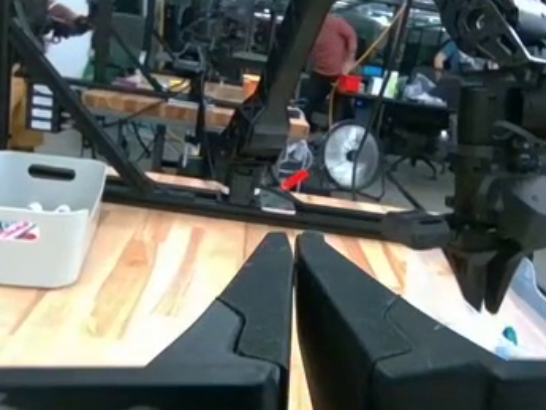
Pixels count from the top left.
Question: Given the surface at (413, 51) and the surface at (287, 228), return the one closer to the camera.
Answer: The nearer one is the surface at (287, 228).

Question: Compute the depth of the surface at (249, 103) in camera coordinates.
Answer: It's 712 millimetres away.

Question: What is the depth value of the surface at (423, 391)?
Answer: It's about 53 millimetres away.

Question: distance from camera to the surface at (475, 261)?
Answer: 450 millimetres.

Question: Which is nearer to the camera, would you say: the surface at (529, 181) or the surface at (133, 187)?
Answer: The surface at (529, 181), I think.

Question: need distance the surface at (529, 181) to the surface at (133, 187)
Answer: It comes to 525 millimetres.

